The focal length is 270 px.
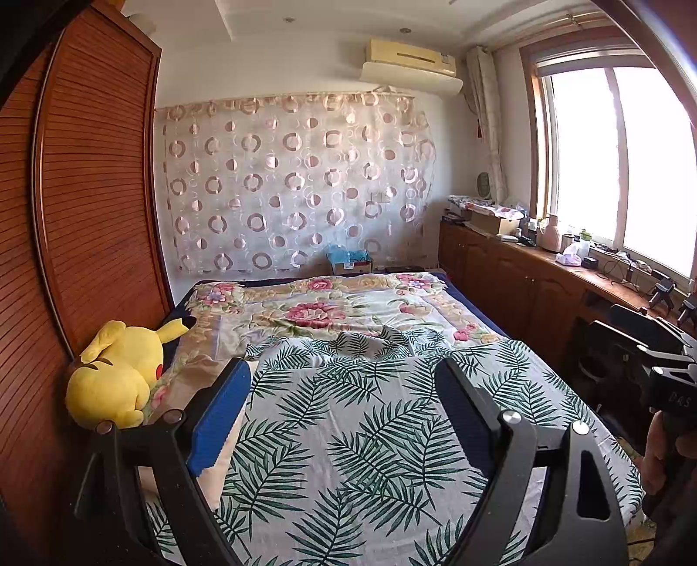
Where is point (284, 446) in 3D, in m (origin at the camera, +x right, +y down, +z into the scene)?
(-0.076, 0.204, 0.309)

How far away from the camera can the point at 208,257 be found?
202.2 cm

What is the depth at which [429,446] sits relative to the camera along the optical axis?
302mm

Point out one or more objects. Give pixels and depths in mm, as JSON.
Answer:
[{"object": "leaf sheet", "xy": [370, 435], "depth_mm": 327}]

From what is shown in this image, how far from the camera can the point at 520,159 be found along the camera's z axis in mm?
1593

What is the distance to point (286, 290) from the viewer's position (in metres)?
1.446

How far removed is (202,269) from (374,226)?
4.893 ft

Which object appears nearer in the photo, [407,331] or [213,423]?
[213,423]

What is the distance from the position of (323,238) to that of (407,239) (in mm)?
735

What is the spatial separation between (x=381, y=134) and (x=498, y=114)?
105.4cm

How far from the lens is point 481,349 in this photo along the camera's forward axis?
19.13 inches

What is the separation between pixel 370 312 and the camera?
1.227 m

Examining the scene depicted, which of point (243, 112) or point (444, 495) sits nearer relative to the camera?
point (444, 495)

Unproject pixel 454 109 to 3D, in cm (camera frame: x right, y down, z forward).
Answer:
(102.4, -166.0, 187.1)

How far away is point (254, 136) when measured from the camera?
173.4 cm

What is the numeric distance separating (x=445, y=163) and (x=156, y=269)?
7.599 feet

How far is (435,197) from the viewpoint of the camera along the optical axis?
2.164 metres

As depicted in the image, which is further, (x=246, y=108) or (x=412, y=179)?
(x=412, y=179)
